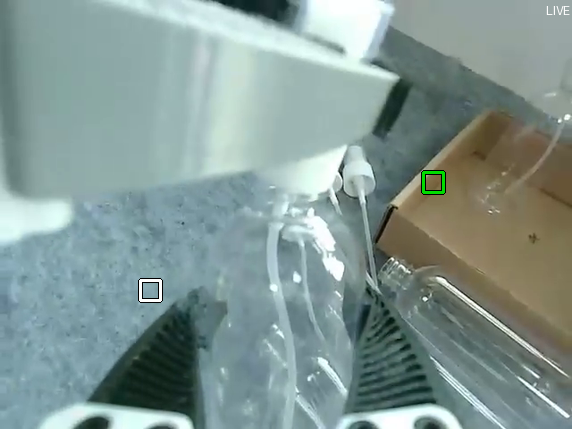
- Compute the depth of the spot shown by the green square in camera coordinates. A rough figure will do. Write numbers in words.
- thirty centimetres
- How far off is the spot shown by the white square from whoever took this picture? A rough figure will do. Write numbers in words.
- twenty-three centimetres
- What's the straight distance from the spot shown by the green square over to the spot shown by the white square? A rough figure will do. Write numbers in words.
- twenty-one centimetres
